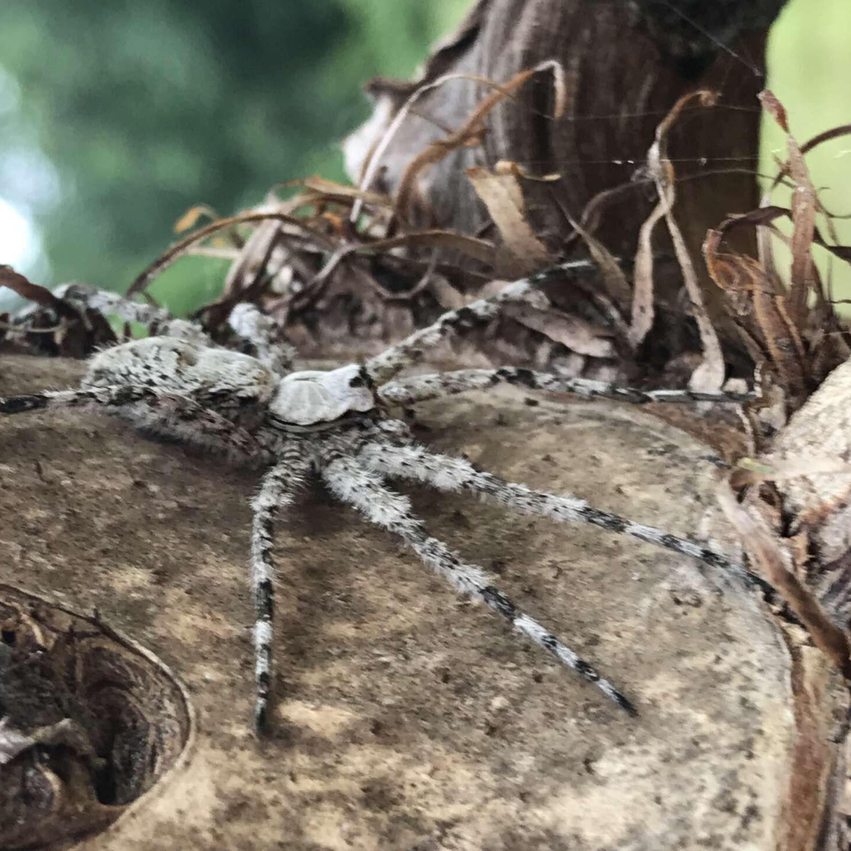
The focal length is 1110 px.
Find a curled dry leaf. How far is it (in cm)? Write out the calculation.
Pixel: (684, 255)
Opposite edges: (672, 107), (708, 389)
Apparent span = sqrt((708 - 672)^2 + (389 - 107)^2) = 284 px
Real span: about 2.1 cm
Depth = focal length * real span / apparent span = 1110 * 2.1 / 284 = 8.2 cm
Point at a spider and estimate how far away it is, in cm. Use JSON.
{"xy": [333, 437], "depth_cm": 8.5}
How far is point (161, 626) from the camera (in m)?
0.065
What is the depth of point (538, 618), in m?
0.068
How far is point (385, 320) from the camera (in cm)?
10.4
